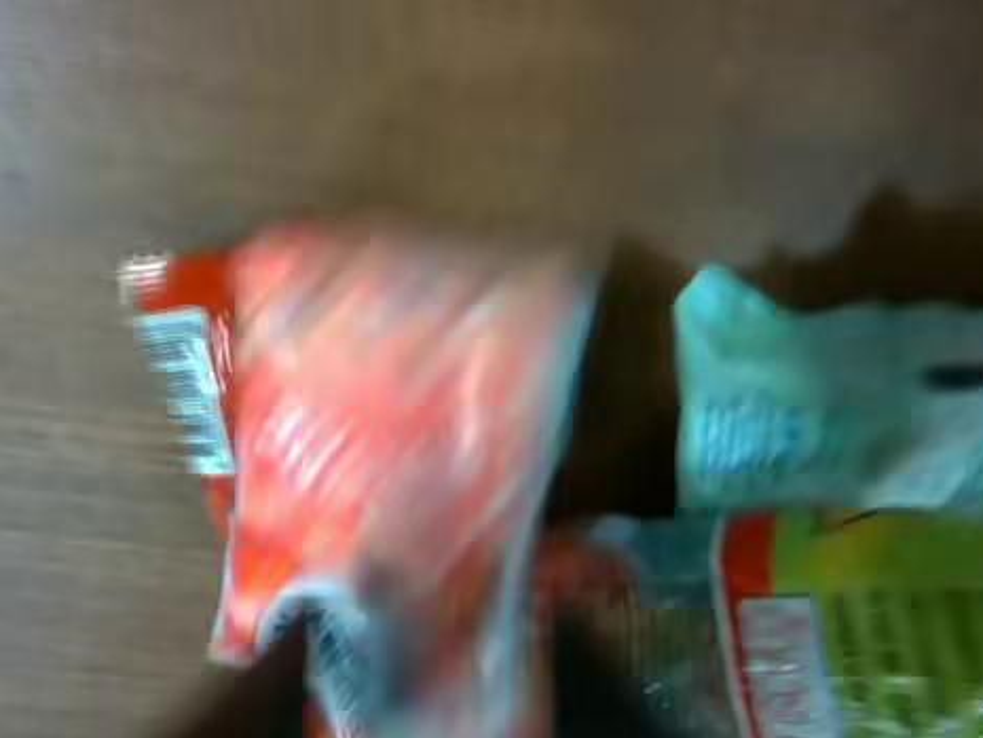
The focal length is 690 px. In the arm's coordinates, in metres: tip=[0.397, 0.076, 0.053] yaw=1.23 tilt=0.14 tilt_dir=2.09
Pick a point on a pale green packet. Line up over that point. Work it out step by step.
Pale green packet: at (933, 404)
Where the gripper would land: (406, 451)
Offset right in the image: about 0.085 m
Offset up in the image: about 0.025 m
Image right, in the arm's axes = (cos(yaw), sin(yaw)) = (cos(1.23), sin(1.23)) = (0.334, 0.942)
Image up, in the arm's axes = (-sin(yaw), cos(yaw)) = (-0.942, 0.334)
Move = offset right * image right + offset up * image up = 0.085 * (0.334, 0.942) + 0.025 * (-0.942, 0.334) = (0.005, 0.088) m
Goal = tip + move = (0.397, 0.076) + (0.005, 0.088) = (0.402, 0.164) m
Length of the move = sqrt(0.005^2 + 0.088^2) = 0.088 m
Lined up before moving (within 0.02 m)? 0.088 >= 0.02, so no
